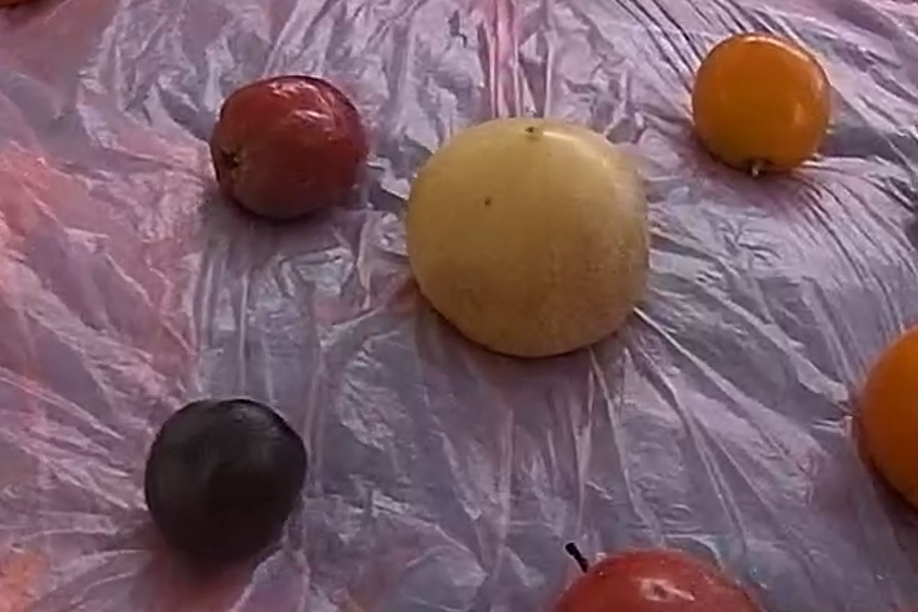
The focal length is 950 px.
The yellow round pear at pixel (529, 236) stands 3.1 centimetres high.
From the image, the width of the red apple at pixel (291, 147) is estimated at 3.5 centimetres.
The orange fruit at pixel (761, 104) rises 2.7 centimetres from the bed.
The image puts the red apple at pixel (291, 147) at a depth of 20.0 centimetres.
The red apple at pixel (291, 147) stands 1.9 centimetres high.
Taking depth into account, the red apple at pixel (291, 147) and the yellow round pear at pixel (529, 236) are 6.2 centimetres apart.
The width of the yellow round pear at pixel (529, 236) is 4.7 centimetres.
